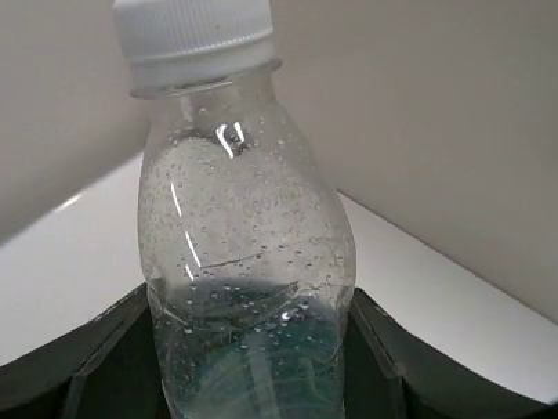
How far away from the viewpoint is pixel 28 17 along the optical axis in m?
0.645

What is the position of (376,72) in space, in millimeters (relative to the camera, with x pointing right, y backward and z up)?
(102, -574, 142)

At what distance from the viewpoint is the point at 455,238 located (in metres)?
0.637

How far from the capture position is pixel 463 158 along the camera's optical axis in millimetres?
559

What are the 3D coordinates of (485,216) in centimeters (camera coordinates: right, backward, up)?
(22.2, -58.2, -0.8)

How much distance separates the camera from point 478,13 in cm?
45.3

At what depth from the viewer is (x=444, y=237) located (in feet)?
2.131

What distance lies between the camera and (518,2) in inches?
16.69

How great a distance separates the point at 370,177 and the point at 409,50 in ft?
0.634

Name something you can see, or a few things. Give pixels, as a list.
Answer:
- bottle (241, 288)

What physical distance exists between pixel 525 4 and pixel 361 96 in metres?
0.216

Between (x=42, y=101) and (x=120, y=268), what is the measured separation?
24.2 cm

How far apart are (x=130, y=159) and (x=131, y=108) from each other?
88 mm

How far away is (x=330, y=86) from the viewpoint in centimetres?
63.8

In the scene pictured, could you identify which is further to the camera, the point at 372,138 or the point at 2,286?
the point at 2,286

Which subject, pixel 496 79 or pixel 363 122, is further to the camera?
pixel 363 122

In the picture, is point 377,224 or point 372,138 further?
point 377,224

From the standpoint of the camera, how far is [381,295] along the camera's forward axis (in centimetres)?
65.5
